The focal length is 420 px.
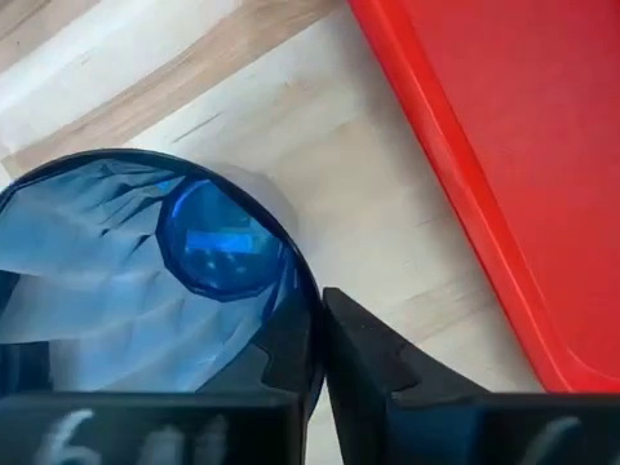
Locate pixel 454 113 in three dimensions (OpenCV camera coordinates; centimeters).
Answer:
(6.3, -5.2, 18.8)

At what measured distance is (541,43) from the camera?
18.2cm

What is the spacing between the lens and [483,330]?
0.214m

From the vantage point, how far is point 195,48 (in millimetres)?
185

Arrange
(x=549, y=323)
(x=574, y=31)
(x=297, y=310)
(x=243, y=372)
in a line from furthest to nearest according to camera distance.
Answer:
1. (x=549, y=323)
2. (x=574, y=31)
3. (x=297, y=310)
4. (x=243, y=372)

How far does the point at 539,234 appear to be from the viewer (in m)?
0.200

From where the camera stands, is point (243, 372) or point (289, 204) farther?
point (289, 204)

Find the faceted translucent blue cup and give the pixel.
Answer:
[123, 291]

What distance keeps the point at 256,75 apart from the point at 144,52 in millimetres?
53

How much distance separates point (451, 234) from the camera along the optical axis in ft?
0.665

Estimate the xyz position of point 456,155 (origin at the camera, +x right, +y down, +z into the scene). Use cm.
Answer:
(6.0, -3.2, 17.8)

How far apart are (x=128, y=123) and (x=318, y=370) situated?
15.4 cm

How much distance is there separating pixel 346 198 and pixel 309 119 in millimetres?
40

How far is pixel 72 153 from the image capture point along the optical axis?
0.195 m

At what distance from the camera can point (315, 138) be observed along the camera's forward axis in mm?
193

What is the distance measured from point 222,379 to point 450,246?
164mm

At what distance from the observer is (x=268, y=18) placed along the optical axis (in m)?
0.182
